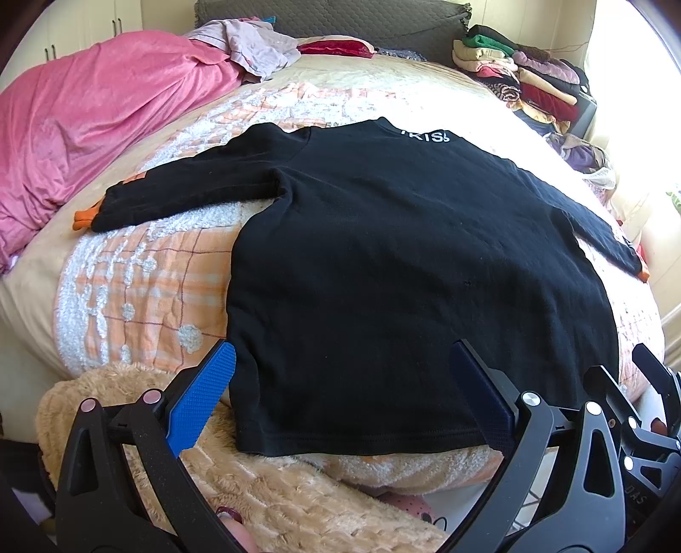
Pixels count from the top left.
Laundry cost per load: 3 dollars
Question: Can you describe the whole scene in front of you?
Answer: I see a bed with a long-sleeved top laid out flat across a patterned quilt. A crumpled satiny cover lies on the left, and a stack of folded clothes sits at the back right near a bright window. A fluffy blanket is bunched up at the near edge of the bed.

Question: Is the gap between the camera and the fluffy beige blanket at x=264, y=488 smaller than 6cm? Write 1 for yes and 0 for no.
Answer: 0

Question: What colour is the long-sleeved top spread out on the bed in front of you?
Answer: Black

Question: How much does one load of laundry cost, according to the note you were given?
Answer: 3 dollars

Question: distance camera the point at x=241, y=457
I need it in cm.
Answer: 12.8cm

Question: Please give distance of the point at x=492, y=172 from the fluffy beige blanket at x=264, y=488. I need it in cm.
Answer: 47.1cm

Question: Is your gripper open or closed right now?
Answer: Open

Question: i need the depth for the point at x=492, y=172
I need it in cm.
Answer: 34.6cm

